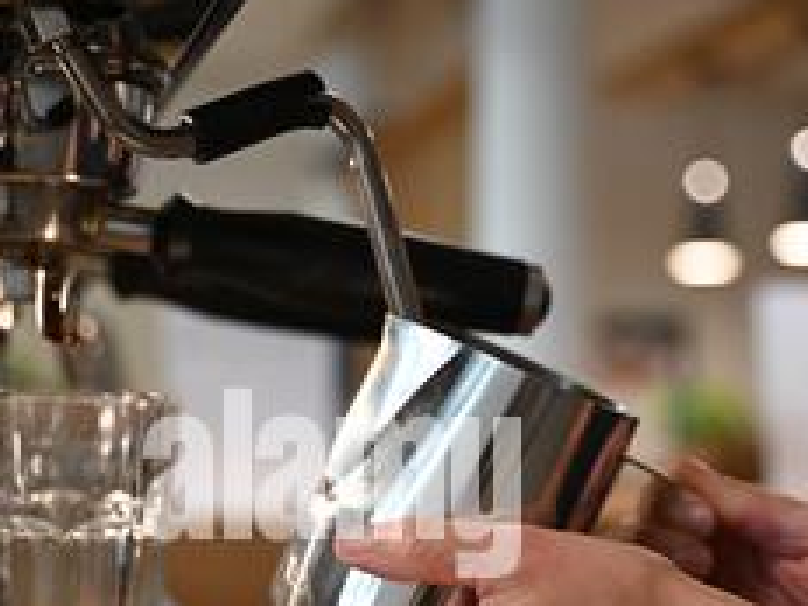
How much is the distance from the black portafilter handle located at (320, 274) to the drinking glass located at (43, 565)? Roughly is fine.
0.12 m

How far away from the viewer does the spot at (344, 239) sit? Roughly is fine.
Around 0.82 m.

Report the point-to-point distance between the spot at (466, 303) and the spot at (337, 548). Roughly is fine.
Just about 0.15 m.

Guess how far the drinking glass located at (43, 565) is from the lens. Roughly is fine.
About 0.76 m from the camera.

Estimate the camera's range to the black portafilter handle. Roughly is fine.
Approximately 0.82 m.

